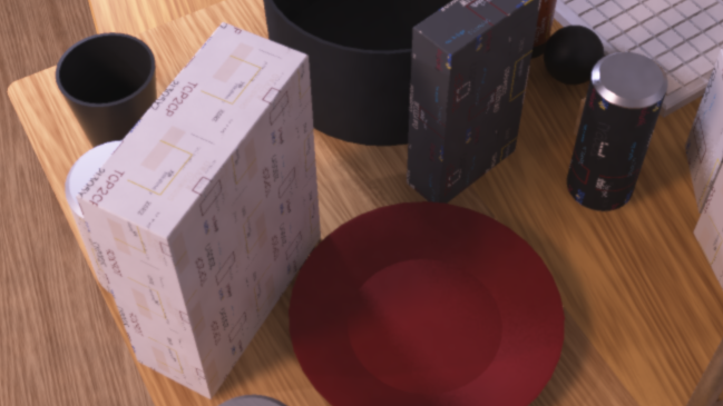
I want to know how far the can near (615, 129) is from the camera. 78.9 centimetres.
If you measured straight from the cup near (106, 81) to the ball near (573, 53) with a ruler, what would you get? 38.8 centimetres.
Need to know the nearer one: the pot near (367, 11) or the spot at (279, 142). The spot at (279, 142).
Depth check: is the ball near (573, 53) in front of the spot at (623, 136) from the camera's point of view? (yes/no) No.
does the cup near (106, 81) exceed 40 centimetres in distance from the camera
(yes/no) Yes.
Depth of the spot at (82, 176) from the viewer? 76.1 centimetres.
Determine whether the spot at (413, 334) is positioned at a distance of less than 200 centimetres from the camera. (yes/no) Yes.
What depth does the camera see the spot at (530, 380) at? 76.9 centimetres.
